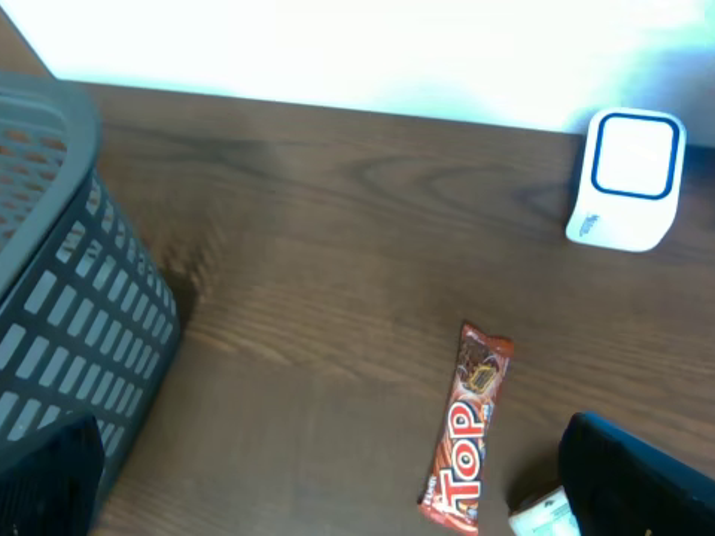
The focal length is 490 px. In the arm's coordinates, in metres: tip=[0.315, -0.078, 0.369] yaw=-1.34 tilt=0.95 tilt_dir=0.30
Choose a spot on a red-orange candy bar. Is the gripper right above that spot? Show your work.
Red-orange candy bar: at (453, 484)
Where the gripper would land: (364, 507)
Gap right in the picture ≈ 0.077 m
Gap up in the picture ≈ 0.017 m
Picture right, in the arm's axes = (cos(yaw), sin(yaw)) = (cos(-1.34), sin(-1.34)) = (0.229, -0.973)
Picture up, in the arm's axes = (-sin(yaw), cos(yaw)) = (0.973, 0.229)
Move = gap right × picture right + gap up × picture up = 0.077 × (0.229, -0.973) + 0.017 × (0.973, 0.229) = (0.034, -0.071) m
Goal = tip + move = (0.315, -0.078) + (0.034, -0.071) = (0.349, -0.149) m
Distance to move = √(0.034² + (-0.071)²) = 0.079 m
Lined up (within 0.02 m)? 0.079 ≥ 0.02, so no
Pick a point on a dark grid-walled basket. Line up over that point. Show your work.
Dark grid-walled basket: at (14, 314)
Where the gripper would land: (364, 507)
Gap right in the picture ≈ -0.188 m
Gap up in the picture ≈ 0.088 m
Picture right, in the arm's axes = (cos(yaw), sin(yaw)) = (cos(-1.34), sin(-1.34)) = (0.229, -0.973)
Picture up, in the arm's axes = (-sin(yaw), cos(yaw)) = (0.973, 0.229)
Move = gap right × picture right + gap up × picture up = -0.188 × (0.229, -0.973) + 0.088 × (0.973, 0.229) = (0.043, 0.203) m
Goal = tip + move = (0.315, -0.078) + (0.043, 0.203) = (0.358, 0.125) m
Distance to move = √(0.043² + 0.203²) = 0.208 m
Lined up to begin with (within 0.02 m)? 0.208 ≥ 0.02, so no
